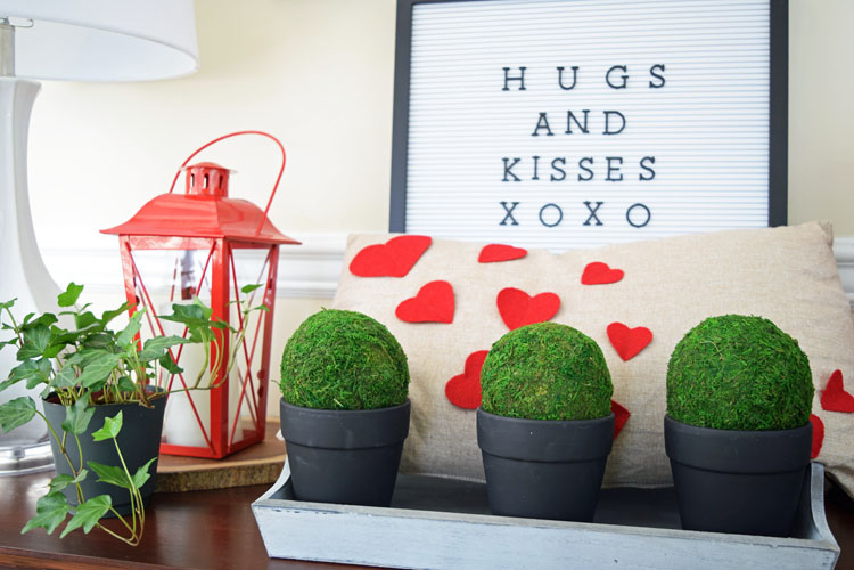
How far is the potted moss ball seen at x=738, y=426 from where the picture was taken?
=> It's roughly 67.7 centimetres from the lens.
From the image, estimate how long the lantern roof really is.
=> It comes to about 17.7 centimetres.
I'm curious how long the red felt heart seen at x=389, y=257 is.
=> It's about 8.0 centimetres long.
